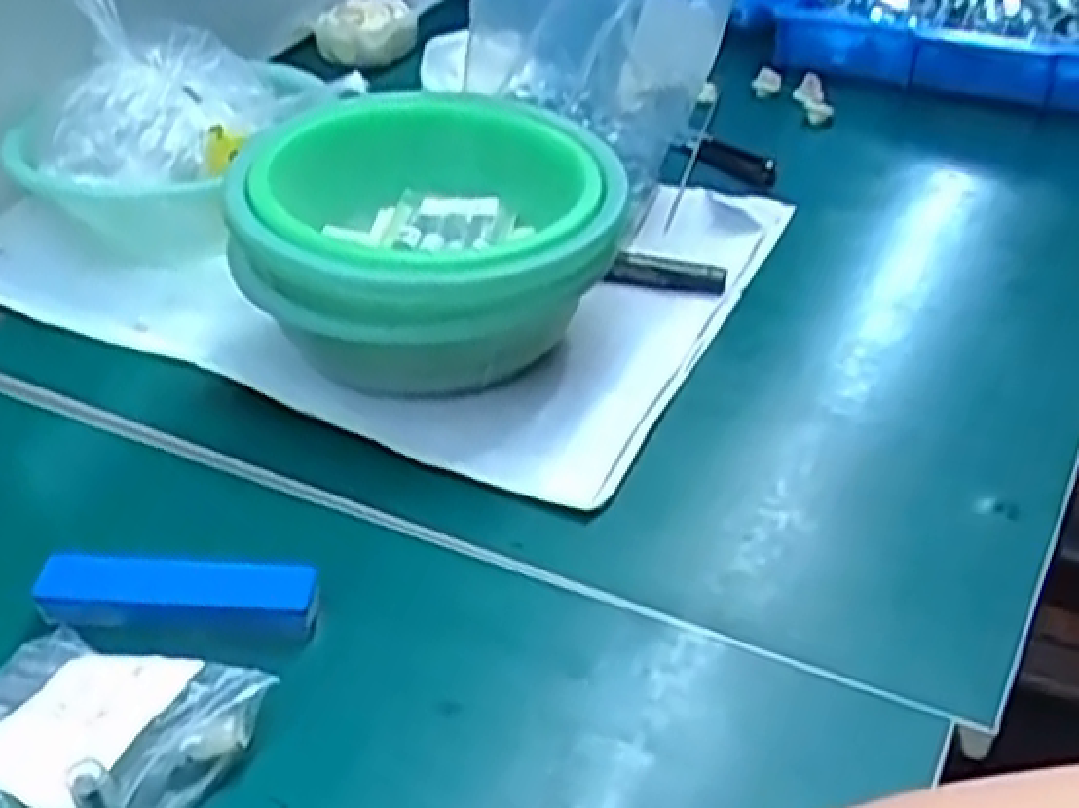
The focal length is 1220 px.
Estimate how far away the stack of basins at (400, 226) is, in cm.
60.9
